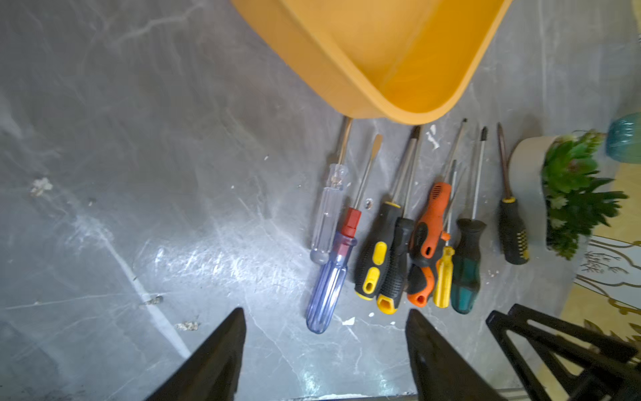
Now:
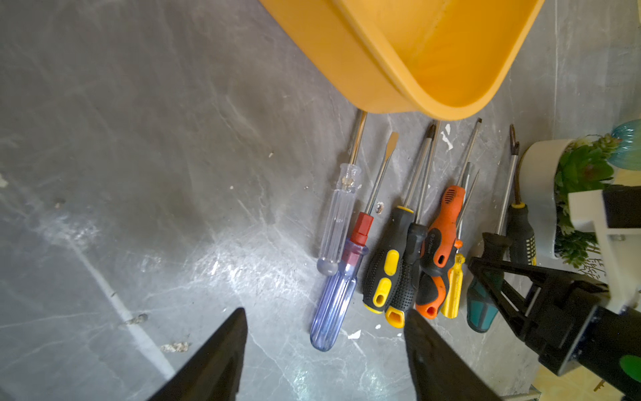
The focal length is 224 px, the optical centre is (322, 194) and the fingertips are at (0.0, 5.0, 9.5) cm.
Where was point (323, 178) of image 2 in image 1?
[315, 177]
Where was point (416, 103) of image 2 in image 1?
[381, 113]
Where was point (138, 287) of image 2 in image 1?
[155, 273]
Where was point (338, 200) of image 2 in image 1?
[328, 197]
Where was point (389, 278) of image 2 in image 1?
[377, 267]
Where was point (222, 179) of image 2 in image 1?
[225, 180]
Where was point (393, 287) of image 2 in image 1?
[382, 275]
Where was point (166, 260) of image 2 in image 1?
[178, 250]
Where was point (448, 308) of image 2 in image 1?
[439, 298]
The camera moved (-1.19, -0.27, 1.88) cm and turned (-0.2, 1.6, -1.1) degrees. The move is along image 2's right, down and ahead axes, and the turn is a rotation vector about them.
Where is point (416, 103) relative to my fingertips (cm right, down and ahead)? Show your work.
Match in image 1: (381, 113)
Lens distortion: small
With the camera's turn undone = (381, 113) rotated by (0.2, -1.6, 1.1) degrees = (376, 114)
Parallax in x = 376 − 416 = -40 px
Pixels from centre = 376 − 322 = 54 px
Depth = (focal length × move right − pixels from centre × move ahead) / parallax = (224 × (-1.19) − 54 × 1.88) / (-40) = (-266.56 − 101.52) / (-40) = -368.08 / (-40) = 9.2 cm
Right of the camera ≈ 3.9 cm
Down from the camera ≈ -3.5 cm
From the fingertips = (right, down, depth) − fingertips = (3.9, -3.5, 9.2) − (0.0, 5.0, 9.5) = (3.9, -8.5, -0.3) cm
Between the fingers? no
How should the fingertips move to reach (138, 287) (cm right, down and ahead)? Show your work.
Match in image 1: (155, 273)
Lens distortion: small
With the camera's turn undone = (155, 273) rotated by (0.2, -1.6, 1.1) degrees = (144, 270)
Parallax in y = 270 − 287 = -17 px
Pixels from centre = 270 − 194 = 76 px
Depth = (focal length × move down − pixels from centre × move ahead) / parallax = (224 × (-0.27) − 76 × 1.88) / (-17) = (-60.48 − 142.88) / (-17) = -203.36 / (-17) = 12.0 cm
Right of the camera ≈ -9.9 cm
Down from the camera ≈ 4.7 cm
From the fingertips = (right, down, depth) − fingertips = (-9.9, 4.7, 12.0) − (0.0, 5.0, 9.5) = (-9.9, -0.3, 2.5) cm
Between the fingers? no
